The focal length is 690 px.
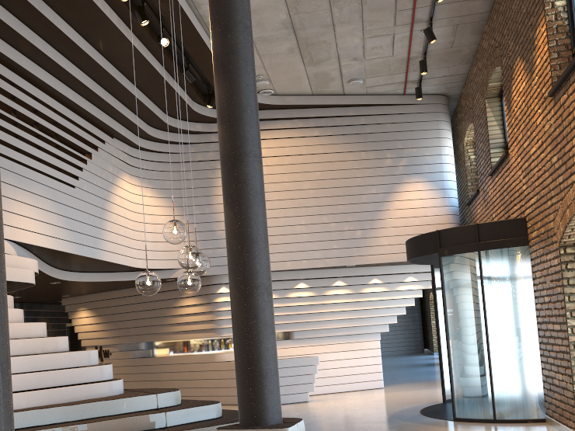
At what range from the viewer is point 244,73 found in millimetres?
6129

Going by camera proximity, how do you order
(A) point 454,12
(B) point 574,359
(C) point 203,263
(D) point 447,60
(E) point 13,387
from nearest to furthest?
1. (C) point 203,263
2. (E) point 13,387
3. (B) point 574,359
4. (A) point 454,12
5. (D) point 447,60

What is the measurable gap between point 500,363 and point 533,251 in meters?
1.58

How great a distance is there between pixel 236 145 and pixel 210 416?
10.6 feet

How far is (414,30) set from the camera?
11.6m

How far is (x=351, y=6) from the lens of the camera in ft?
34.4

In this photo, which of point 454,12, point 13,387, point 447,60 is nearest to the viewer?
point 13,387

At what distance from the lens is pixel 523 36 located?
9087 mm

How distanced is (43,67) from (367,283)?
818 cm

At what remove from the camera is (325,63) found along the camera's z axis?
12.6 metres

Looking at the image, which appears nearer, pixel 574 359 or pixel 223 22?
pixel 223 22

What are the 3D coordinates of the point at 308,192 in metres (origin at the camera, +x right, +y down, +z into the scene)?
(0.42, -0.45, 14.18)

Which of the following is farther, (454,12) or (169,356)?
(169,356)

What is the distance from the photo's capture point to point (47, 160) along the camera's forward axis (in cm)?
978

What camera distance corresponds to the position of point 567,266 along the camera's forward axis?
7.93 metres

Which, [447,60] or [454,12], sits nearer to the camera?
[454,12]

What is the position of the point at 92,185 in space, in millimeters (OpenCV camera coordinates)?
(-3216, -497, 11258)

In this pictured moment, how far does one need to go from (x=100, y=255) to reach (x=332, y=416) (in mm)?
4679

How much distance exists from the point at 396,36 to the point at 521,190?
3.56 m

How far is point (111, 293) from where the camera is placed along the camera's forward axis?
15881 millimetres

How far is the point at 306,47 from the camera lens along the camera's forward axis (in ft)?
38.7

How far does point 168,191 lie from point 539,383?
7931 mm

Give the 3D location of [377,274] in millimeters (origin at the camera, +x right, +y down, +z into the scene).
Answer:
(1955, 1294, 14998)
